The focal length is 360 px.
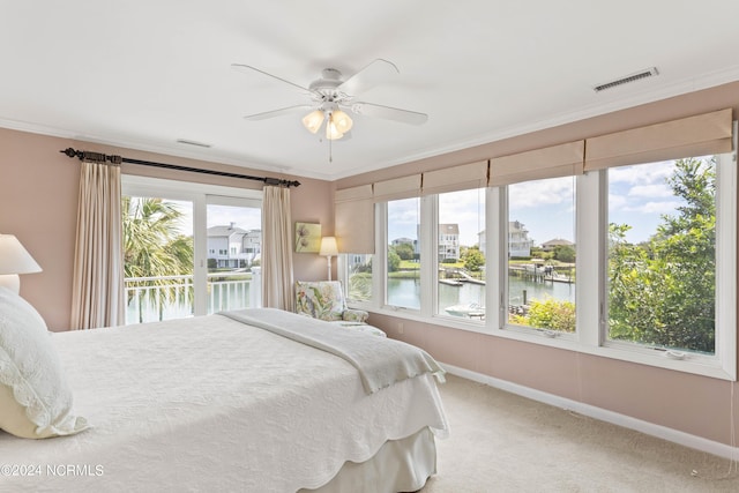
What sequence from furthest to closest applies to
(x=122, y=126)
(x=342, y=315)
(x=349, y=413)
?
1. (x=342, y=315)
2. (x=122, y=126)
3. (x=349, y=413)

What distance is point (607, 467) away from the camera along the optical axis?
2232mm

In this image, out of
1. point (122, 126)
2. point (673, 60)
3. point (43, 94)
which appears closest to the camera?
point (673, 60)

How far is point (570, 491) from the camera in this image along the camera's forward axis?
2020 millimetres

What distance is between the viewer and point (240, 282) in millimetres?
4715

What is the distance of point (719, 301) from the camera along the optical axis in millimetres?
2381

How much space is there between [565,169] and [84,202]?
4.38 metres

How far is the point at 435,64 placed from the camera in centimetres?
221

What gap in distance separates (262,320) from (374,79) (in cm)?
192

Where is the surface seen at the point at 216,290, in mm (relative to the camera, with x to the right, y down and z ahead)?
(-1922, 551, 4516)

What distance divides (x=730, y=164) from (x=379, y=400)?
2.68 meters

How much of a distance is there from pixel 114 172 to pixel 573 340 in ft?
15.0

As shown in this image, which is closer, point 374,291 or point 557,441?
point 557,441

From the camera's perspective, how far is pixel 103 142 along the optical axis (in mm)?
3586

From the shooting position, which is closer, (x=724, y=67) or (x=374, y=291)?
(x=724, y=67)

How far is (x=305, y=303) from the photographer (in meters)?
4.64

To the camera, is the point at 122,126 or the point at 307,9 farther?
the point at 122,126

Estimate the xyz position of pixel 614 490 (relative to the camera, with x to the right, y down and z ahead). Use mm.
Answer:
(1383, 1373, 2025)

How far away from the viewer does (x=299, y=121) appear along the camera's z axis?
10.6 feet

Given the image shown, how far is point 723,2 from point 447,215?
2.70 m

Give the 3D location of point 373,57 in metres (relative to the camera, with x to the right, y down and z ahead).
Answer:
(0.02, -1.11, 2.11)

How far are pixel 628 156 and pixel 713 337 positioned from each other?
54.0 inches

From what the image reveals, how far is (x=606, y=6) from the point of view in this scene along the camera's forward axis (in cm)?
169
